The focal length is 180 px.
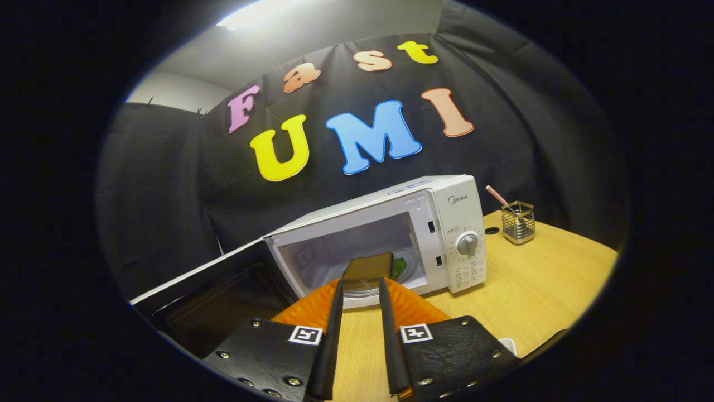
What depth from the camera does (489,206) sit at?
2.116ft

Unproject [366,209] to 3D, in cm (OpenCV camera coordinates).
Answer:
(0.8, 0.1, 28.8)

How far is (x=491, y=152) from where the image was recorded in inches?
23.64

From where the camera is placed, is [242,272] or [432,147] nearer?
[242,272]

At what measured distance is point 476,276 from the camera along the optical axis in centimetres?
28.1

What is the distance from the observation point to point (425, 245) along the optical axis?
0.296 meters

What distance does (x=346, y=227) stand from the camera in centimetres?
29.7

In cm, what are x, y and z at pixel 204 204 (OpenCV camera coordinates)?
(-92.1, -2.5, 77.3)

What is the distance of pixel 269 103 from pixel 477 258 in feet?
3.630

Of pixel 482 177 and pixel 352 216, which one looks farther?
pixel 482 177

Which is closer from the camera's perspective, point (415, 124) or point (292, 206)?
point (415, 124)

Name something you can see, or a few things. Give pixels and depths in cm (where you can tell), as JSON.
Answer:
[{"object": "door", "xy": [217, 290]}, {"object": "microwave", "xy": [446, 223], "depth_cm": 26.5}, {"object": "wire holder", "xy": [519, 222]}, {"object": "wooden table", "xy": [536, 285]}, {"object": "glass turntable", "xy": [361, 292]}]

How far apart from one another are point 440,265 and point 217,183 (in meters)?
1.097

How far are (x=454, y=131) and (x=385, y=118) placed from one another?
29.3 cm

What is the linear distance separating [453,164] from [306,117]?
2.208 ft

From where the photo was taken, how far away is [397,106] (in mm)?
643

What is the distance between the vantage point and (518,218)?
0.337 m

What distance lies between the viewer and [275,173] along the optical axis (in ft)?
2.448
